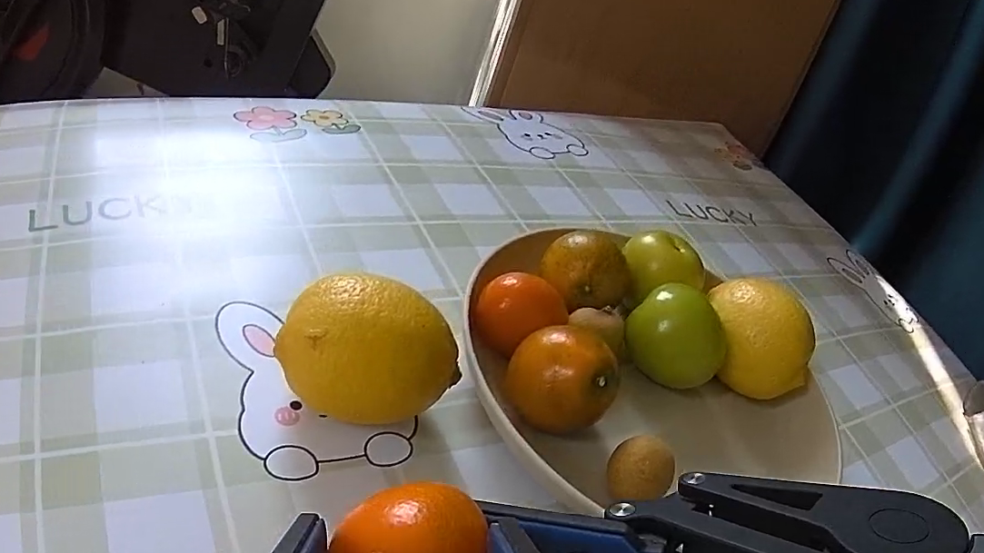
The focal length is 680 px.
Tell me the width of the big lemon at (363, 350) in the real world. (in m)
I'd say 0.057 m.
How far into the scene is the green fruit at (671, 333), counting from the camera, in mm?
About 274 mm from the camera.
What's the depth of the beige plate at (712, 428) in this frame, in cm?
The depth is 28.7 cm.
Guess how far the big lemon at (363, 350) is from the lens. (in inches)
Approximately 8.6 in.
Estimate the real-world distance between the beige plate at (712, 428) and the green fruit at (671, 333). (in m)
Close to 0.051 m.
